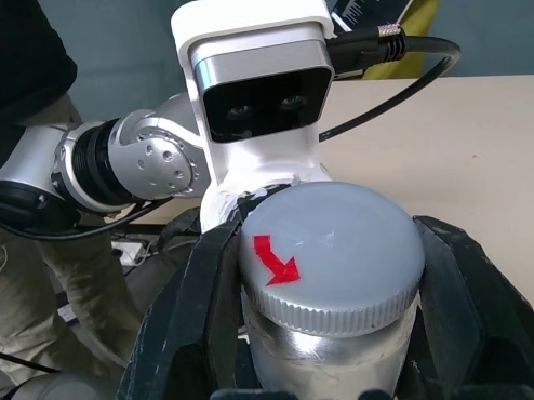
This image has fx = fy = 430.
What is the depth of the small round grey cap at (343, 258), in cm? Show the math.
True size: about 4.9 cm
Edge pixels: (240, 258), (424, 258)
Size in pixels = 424 - 240 = 184 px
Depth = focal length * true size / size in pixels = 430 * 4.9 / 184 = 11.5 cm
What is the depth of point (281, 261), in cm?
11.2
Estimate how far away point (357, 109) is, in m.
0.60
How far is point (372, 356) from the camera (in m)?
0.12
